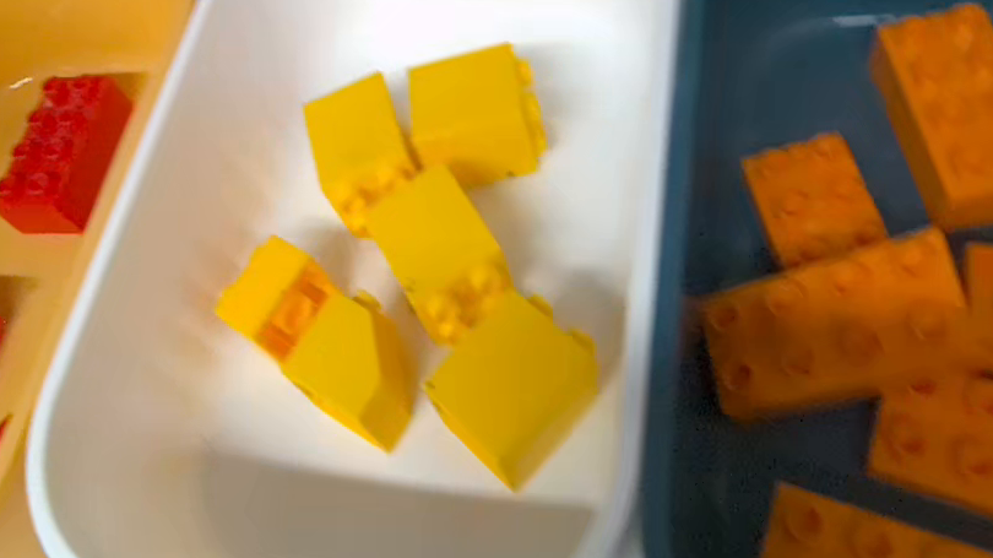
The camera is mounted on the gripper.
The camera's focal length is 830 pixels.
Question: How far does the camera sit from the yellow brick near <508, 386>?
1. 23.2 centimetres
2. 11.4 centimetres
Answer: 1

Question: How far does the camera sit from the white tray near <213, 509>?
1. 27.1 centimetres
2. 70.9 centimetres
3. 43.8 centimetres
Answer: 1

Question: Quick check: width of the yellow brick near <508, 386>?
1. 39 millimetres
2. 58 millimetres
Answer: 1

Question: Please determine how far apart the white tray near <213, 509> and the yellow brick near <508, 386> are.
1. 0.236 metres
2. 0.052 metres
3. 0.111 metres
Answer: 3

